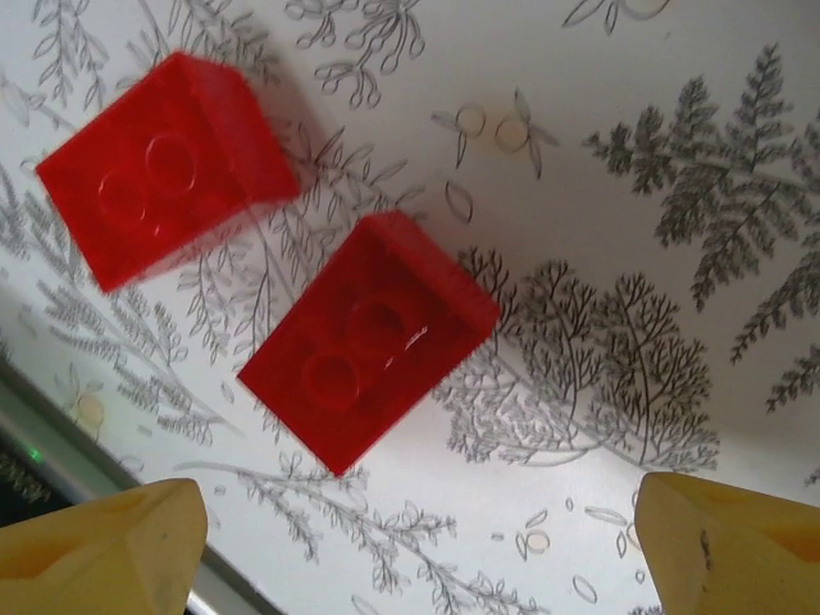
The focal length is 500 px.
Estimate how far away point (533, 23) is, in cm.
9.6
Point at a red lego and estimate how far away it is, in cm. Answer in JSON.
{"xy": [391, 314], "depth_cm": 9.5}
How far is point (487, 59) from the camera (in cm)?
10.0
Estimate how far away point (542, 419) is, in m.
0.12
